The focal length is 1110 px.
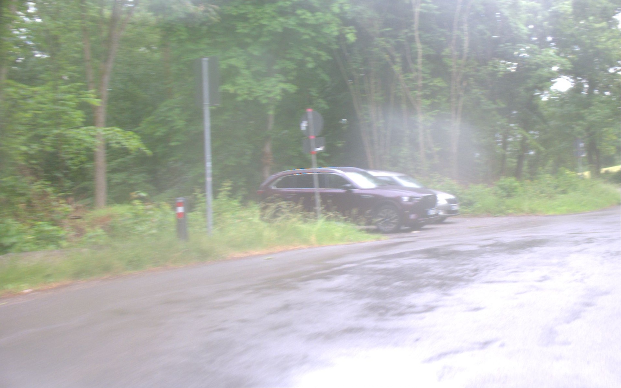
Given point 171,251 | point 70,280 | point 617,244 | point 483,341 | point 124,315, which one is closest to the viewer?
point 483,341

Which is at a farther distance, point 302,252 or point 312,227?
point 312,227

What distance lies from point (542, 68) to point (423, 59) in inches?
228

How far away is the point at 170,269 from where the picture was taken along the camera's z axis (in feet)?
53.7

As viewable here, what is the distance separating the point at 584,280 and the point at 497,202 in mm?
23189

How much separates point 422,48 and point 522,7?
5076 mm

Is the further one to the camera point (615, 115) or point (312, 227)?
point (615, 115)

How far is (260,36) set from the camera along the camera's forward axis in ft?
139

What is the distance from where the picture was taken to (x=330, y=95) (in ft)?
176

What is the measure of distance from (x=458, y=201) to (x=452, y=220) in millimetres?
1148

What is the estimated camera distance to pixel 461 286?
13.5 m

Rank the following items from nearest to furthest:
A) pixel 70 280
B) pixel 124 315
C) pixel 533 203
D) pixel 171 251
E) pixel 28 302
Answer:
pixel 124 315 → pixel 28 302 → pixel 70 280 → pixel 171 251 → pixel 533 203

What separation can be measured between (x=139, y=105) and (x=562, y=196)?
71.0 ft

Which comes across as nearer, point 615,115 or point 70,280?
point 70,280

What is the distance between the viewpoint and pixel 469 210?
36.9 m

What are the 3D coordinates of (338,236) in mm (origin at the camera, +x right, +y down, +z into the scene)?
(602, 917, 22217)

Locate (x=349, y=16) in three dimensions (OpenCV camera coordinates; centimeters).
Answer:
(177, -741, 4754)

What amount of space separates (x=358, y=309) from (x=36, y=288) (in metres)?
4.37

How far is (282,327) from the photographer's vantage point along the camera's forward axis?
10255 mm

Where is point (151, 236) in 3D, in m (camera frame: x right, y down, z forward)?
(-2.54, 0.74, 17.92)

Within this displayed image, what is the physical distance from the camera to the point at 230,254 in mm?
18216

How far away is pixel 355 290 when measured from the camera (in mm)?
12830

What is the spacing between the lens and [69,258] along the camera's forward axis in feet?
50.3
